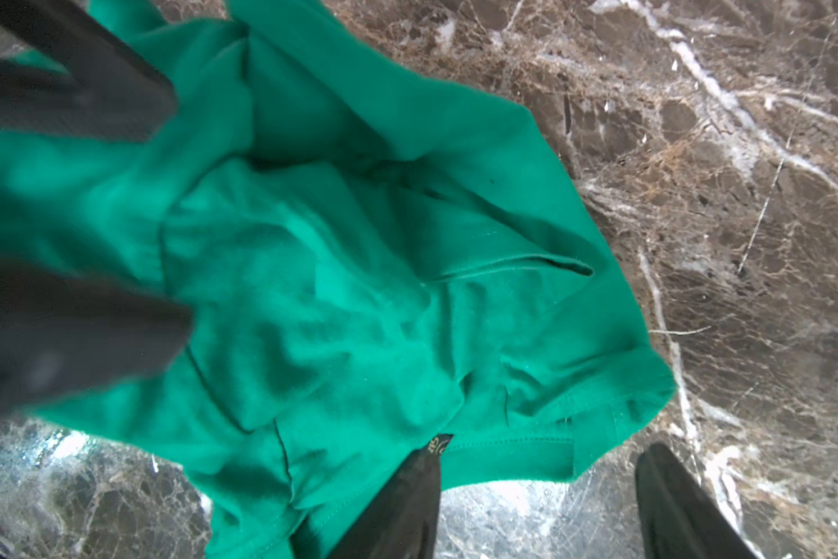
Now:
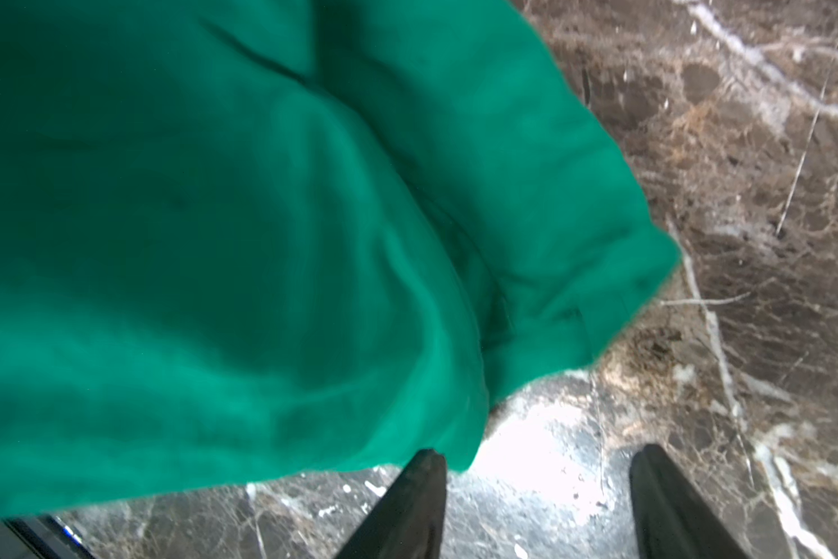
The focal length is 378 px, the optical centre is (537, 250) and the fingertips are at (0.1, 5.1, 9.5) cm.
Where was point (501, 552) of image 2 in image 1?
out of view
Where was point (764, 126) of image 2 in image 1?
[734, 170]
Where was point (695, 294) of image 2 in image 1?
[661, 325]
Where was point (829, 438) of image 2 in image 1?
[770, 459]
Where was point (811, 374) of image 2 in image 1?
[759, 402]
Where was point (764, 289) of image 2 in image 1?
[723, 324]
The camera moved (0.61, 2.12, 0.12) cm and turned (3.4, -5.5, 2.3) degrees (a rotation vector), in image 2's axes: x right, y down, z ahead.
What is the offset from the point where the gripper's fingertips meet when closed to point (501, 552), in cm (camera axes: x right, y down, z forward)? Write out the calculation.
Same point in image 1: out of view, so can't triangulate
Depth ~ 17.2 cm
Right of the camera ~ -1.6 cm
Down from the camera ~ 12.8 cm
From the fingertips = (right, down, depth) - fingertips = (-1.6, 12.8, 17.2) - (0.1, 5.1, 9.5) = (-1.7, 7.7, 7.7) cm
Would closing now pinch that exact spot? no
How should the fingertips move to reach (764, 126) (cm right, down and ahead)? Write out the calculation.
Same point in image 1: (734, 170)
Lens distortion: small
With the camera's turn undone = (734, 170) rotated by (-3.4, 5.5, -2.3) degrees = (777, 180)
Shift in y = 180 - 126 = 54 px
Pixels from centre = 180 - 250 = -70 px
Depth = (focal length * move down - pixels from centre * move ahead) / shift = (378 * 2.12 - (-70) * 0.12) / 54 = (801.36 - (-8.4)) / 54 = 809.76 / 54 = 15.0 cm
Right of the camera ~ 9.0 cm
Down from the camera ~ -4.6 cm
From the fingertips = (right, down, depth) - fingertips = (9.0, -4.6, 15.0) - (0.1, 5.1, 9.5) = (8.9, -9.7, 5.5) cm
Would closing now pinch that exact spot? no
